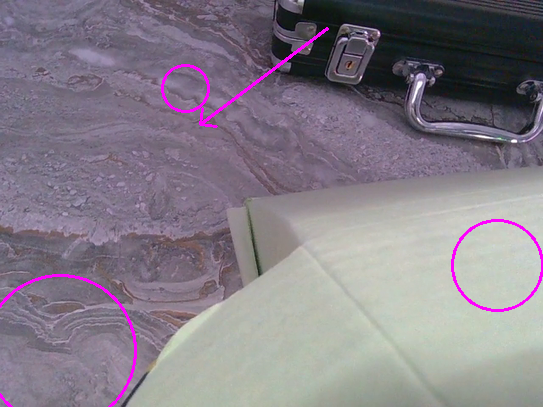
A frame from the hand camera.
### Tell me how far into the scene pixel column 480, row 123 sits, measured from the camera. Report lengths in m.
0.237 m

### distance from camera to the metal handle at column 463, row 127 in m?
0.233 m

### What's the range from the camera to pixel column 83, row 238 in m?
0.168 m

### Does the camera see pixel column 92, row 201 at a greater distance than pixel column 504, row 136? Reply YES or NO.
NO

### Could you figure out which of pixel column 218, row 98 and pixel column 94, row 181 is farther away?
Pixel column 218, row 98

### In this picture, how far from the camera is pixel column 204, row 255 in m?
0.172 m

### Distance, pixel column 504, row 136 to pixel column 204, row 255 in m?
0.223 m

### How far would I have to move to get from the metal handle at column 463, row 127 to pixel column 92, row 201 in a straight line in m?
0.244 m

